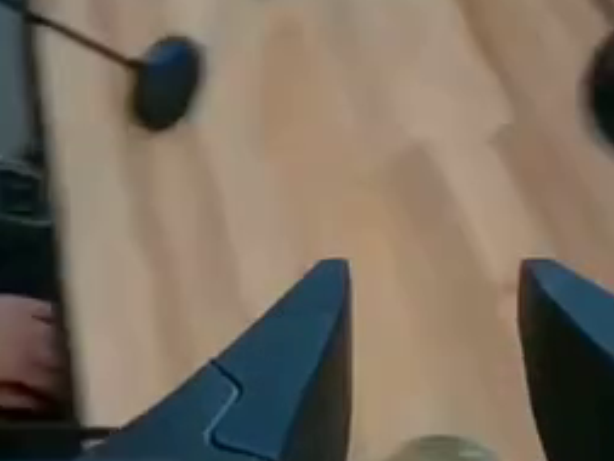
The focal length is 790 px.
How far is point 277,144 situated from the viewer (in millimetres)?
461

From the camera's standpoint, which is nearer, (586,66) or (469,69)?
(586,66)

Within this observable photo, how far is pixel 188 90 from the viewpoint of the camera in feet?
1.687

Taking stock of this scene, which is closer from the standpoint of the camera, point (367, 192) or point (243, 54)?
point (367, 192)

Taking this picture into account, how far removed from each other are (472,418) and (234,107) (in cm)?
24.8

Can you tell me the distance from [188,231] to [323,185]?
0.102 meters

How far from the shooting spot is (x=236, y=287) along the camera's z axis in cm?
45.3

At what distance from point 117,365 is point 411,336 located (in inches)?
8.15

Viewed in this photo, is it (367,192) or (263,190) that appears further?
(263,190)

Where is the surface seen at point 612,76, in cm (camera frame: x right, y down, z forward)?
(13.2, -6.6, 32.7)

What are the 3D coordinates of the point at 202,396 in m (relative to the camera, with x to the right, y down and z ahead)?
(-0.009, 0.014, 0.070)

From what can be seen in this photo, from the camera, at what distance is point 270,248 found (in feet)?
1.460

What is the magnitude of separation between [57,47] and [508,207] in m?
0.429

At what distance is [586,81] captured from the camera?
0.343 metres

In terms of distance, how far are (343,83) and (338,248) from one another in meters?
0.096

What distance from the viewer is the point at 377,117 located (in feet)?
1.374

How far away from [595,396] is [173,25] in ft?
1.685

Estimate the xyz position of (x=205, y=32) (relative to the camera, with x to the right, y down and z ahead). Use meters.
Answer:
(-0.067, -0.133, 0.529)

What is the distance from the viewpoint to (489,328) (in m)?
0.344

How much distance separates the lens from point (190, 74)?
51.5 cm

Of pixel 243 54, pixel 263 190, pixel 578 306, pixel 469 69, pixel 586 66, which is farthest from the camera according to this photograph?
pixel 243 54

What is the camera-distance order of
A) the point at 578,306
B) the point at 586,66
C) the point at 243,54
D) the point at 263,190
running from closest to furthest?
the point at 578,306 → the point at 586,66 → the point at 263,190 → the point at 243,54

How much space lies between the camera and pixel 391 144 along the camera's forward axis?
408 mm
